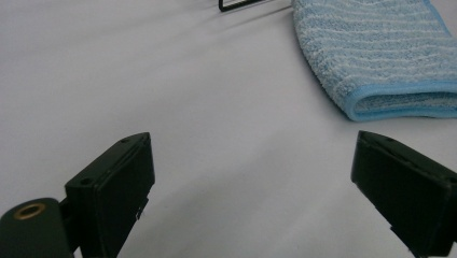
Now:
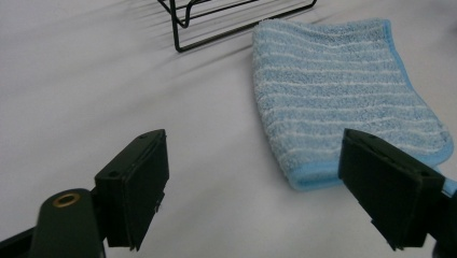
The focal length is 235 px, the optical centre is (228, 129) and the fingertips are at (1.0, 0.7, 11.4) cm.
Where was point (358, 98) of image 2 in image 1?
[400, 42]
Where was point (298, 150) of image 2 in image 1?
[354, 76]
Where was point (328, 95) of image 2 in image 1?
[370, 40]
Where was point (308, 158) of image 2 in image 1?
[366, 81]
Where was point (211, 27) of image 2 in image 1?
out of view
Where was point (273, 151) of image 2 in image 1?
[324, 86]
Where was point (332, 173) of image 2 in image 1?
[391, 94]
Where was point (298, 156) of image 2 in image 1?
[355, 80]
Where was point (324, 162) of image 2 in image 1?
[382, 85]
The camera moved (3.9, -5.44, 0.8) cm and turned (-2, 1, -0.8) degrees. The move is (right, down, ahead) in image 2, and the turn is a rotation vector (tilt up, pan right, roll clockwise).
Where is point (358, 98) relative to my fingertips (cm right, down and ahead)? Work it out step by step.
Same point in image 1: (400, 42)
Lens distortion: small
With the camera's turn undone = (400, 42) rotated by (2, -1, 0.8) degrees = (397, 36)
Shift in y = 36 - 98 = -62 px
Pixels from centre = 36 - 129 = -93 px
Depth = (focal length * move down - pixels from centre * move ahead) / shift = (235 * (-5.44) - (-93) * 0.8) / (-62) = (-1278.4 - (-74.4)) / (-62) = -1204 / (-62) = 19.4 cm
Right of the camera = (x - centre x) * depth / focal length = (358 - 228) * 19.4 / 235 = 10.7 cm
Down from the camera = (y - centre y) * depth / focal length = (98 - 129) * 19.4 / 235 = -2.6 cm
Offset = (right, down, depth) - fingertips = (10.7, -2.6, 19.4) - (1.0, 0.7, 11.4) = (9.7, -3.3, 8.0) cm
Between the fingers? no
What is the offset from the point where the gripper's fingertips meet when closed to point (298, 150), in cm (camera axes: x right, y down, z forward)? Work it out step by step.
Same point in image 1: (354, 76)
Lens distortion: small
With the camera's turn undone = (354, 76) rotated by (2, -1, 0.8) degrees = (351, 70)
Shift in y = 70 - 150 = -80 px
Pixels from centre = 70 - 129 = -59 px
Depth = (focal length * move down - pixels from centre * move ahead) / shift = (235 * (-5.44) - (-59) * 0.8) / (-80) = (-1278.4 - (-47.2)) / (-80) = -1231.2 / (-80) = 15.4 cm
Right of the camera = (x - centre x) * depth / focal length = (298 - 228) * 15.4 / 235 = 4.6 cm
Down from the camera = (y - centre y) * depth / focal length = (150 - 129) * 15.4 / 235 = 1.4 cm
Offset = (right, down, depth) - fingertips = (4.6, 1.4, 15.4) - (1.0, 0.7, 11.4) = (3.6, 0.7, 4.0) cm
Between the fingers? no
